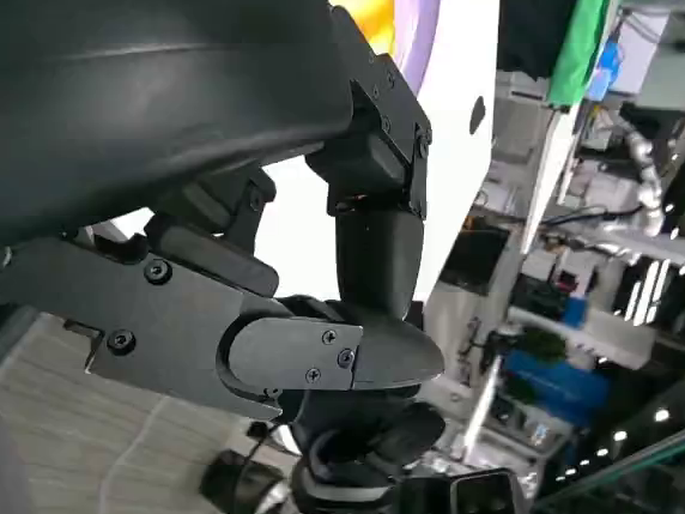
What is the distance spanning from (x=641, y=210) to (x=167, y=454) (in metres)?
1.965

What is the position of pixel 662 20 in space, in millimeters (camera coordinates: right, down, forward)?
(854, -633, 1209)

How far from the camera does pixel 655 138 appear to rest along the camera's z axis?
198.7 cm

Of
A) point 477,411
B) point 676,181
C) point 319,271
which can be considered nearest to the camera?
point 319,271

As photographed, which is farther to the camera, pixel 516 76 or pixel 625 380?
pixel 625 380

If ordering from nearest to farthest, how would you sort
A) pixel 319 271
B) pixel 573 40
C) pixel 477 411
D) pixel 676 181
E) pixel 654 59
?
pixel 319 271 < pixel 573 40 < pixel 654 59 < pixel 477 411 < pixel 676 181

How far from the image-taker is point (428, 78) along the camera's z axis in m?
0.470

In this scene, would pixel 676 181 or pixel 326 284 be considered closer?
pixel 326 284

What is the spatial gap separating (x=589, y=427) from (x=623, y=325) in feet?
3.360

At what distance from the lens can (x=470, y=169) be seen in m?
0.730

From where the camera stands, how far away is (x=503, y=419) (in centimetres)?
459.9

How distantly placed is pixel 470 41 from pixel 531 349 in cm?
446.0

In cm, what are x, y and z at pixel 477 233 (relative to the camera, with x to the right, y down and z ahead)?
(68.2, -12.2, 236.9)

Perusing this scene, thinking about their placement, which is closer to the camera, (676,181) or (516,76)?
(516,76)

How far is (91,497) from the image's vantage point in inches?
48.45

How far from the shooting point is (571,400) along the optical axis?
173.39 inches

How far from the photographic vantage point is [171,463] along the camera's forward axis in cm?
148.1

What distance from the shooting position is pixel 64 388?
105.9 centimetres

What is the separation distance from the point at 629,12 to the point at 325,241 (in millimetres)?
1331

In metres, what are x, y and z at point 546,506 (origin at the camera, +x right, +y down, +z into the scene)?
(1.946, 2.388, 4.390)

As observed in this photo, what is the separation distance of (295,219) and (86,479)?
3.934 ft

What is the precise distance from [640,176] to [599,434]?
133.50 inches

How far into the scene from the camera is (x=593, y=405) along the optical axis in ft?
14.198
